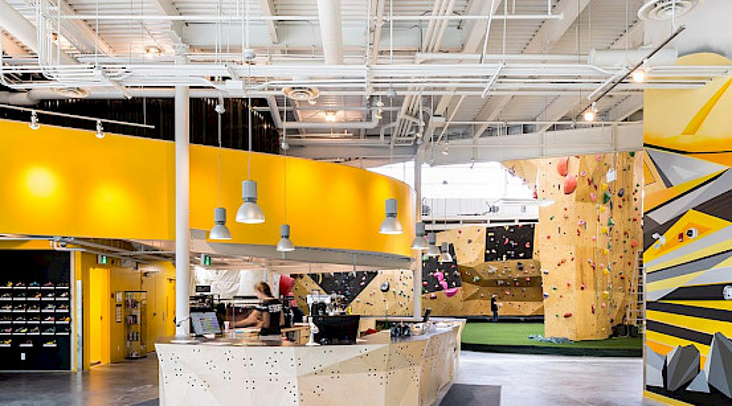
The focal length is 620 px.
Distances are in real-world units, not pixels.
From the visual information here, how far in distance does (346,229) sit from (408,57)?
3.39 m

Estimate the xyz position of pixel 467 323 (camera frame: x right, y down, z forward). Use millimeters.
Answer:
(3630, 4321, 21944)

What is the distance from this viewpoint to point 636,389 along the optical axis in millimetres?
9321

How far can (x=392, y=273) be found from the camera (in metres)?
23.4

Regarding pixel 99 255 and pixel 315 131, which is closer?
pixel 99 255

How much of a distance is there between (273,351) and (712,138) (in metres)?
5.78

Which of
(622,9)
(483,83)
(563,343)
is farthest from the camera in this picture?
(563,343)

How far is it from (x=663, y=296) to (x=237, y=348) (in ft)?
18.9

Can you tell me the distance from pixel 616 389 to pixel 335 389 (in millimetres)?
5292

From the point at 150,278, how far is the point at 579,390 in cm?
1031

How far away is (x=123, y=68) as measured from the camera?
23.2 feet

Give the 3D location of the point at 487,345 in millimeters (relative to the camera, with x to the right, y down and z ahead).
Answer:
(2875, 3394, 14521)

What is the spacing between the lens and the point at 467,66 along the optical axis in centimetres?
724

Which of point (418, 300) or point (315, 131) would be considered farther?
point (315, 131)

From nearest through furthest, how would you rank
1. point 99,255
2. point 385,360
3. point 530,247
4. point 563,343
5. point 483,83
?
point 385,360 < point 483,83 < point 99,255 < point 563,343 < point 530,247

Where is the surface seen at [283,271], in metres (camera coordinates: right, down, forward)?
(-2.36, 1.99, 17.57)

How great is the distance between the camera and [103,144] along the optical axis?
9316 millimetres

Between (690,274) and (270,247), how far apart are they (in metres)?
6.54

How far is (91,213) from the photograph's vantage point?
9129 millimetres

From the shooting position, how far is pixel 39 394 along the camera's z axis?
29.0ft

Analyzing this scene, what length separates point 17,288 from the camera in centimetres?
1135

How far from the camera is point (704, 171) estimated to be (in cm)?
771

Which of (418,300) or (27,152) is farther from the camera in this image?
(418,300)
